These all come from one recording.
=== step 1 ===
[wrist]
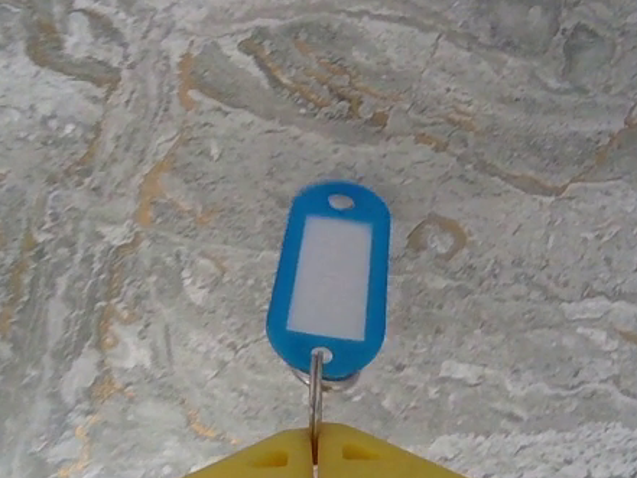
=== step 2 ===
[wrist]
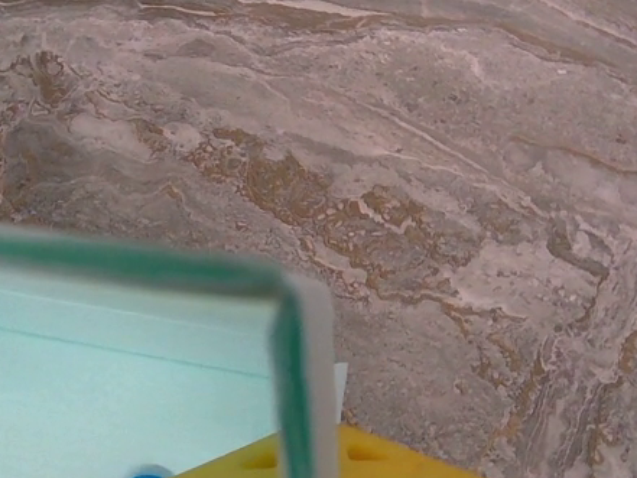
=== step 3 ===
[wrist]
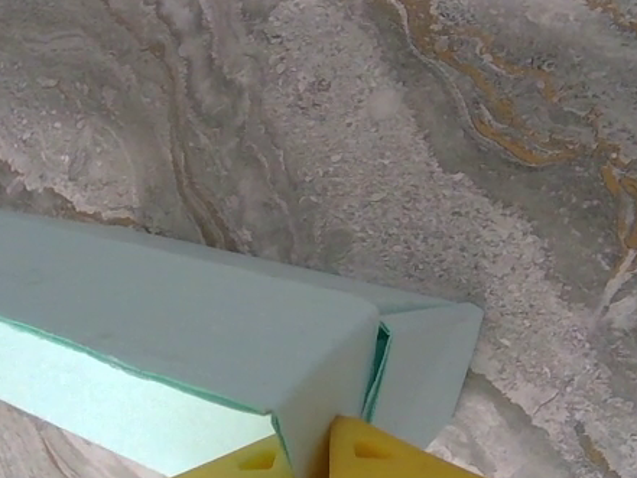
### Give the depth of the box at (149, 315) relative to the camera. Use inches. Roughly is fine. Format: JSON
{"estimate_in": 4}

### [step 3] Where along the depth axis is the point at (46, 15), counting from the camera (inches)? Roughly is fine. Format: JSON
{"estimate_in": 11}

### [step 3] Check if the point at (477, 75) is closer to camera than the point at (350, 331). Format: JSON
{"estimate": false}

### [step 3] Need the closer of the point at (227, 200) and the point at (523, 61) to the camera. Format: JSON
{"estimate": "point at (523, 61)"}

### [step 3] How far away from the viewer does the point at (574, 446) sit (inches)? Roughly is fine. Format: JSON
{"estimate_in": 7}

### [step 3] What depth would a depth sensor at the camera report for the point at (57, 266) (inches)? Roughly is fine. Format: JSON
{"estimate_in": 5}

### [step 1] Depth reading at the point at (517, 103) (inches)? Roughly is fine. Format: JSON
{"estimate_in": 6}

